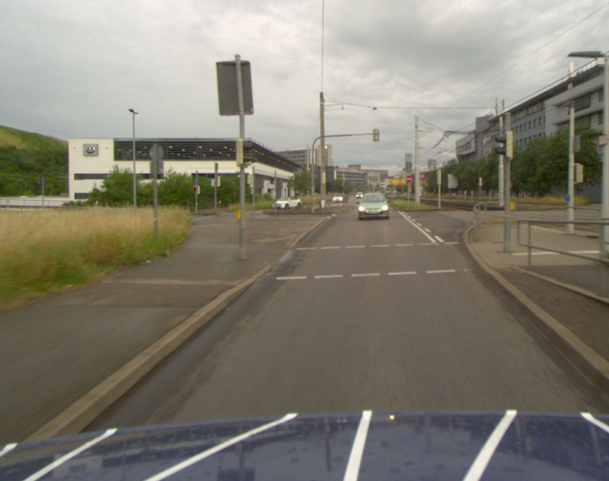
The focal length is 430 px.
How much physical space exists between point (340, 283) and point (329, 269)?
1.60 metres

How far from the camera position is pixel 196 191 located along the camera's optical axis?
51.4 meters

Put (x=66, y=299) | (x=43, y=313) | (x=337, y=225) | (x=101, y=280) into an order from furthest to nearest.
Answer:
1. (x=337, y=225)
2. (x=101, y=280)
3. (x=66, y=299)
4. (x=43, y=313)

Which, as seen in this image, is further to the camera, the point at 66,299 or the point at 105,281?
the point at 105,281

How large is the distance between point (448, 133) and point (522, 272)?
35104mm

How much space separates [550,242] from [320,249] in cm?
664

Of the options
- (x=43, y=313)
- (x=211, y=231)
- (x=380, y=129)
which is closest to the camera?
(x=43, y=313)

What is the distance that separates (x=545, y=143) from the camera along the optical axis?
5900 centimetres

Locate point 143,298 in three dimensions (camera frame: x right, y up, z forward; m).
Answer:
(-2.38, -0.84, 7.13)

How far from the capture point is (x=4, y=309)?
635 cm

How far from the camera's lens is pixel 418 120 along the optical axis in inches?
1556

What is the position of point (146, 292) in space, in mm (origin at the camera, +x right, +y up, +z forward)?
(-2498, -822, 7636)

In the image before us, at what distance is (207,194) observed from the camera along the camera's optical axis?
181 ft

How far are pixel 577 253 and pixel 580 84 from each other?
238 feet

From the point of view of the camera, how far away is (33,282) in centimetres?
706

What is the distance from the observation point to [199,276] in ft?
29.3

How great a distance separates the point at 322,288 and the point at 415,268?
7.97 ft

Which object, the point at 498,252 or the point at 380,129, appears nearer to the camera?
the point at 498,252

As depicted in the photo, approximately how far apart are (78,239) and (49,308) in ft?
9.43

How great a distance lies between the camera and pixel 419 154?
39836 millimetres

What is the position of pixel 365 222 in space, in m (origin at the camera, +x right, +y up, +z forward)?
(3.50, 1.04, 23.29)

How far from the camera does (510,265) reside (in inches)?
333

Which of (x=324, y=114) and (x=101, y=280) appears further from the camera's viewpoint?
(x=324, y=114)
